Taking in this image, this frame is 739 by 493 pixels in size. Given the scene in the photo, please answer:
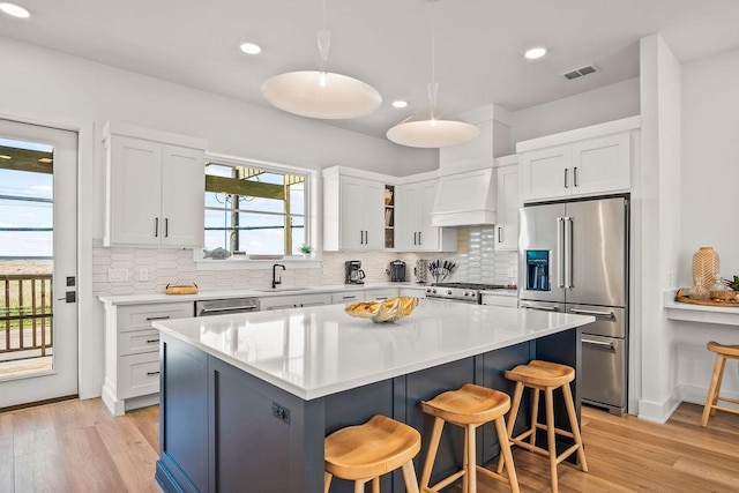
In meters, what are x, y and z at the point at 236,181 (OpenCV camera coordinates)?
(-1.49, -0.72, 4.84)

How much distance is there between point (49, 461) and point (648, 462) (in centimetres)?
371

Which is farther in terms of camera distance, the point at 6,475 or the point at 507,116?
the point at 507,116

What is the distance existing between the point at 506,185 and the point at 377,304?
2.98 metres

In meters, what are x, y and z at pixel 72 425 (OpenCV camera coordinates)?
(-2.22, 1.33, 3.23)

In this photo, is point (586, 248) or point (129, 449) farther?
point (586, 248)

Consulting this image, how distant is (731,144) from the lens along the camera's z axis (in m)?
3.67

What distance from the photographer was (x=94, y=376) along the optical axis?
12.6 feet

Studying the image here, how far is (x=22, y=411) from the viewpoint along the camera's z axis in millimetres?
3494

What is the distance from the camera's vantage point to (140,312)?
3.54 metres

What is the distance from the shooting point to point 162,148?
12.8ft

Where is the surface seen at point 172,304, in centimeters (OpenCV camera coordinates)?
(-167, 49, 369)

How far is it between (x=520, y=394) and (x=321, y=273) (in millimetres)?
3369

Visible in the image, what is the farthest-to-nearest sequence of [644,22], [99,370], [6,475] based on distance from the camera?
[99,370], [644,22], [6,475]

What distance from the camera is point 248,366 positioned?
59.9 inches

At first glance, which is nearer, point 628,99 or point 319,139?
point 628,99

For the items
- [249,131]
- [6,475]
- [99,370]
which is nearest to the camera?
[6,475]

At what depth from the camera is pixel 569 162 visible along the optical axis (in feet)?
12.8

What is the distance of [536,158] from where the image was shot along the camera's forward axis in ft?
13.6

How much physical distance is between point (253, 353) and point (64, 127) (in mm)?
3365

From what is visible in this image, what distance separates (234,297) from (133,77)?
7.49 feet

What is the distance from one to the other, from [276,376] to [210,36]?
3066mm

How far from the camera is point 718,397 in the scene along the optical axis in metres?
3.50
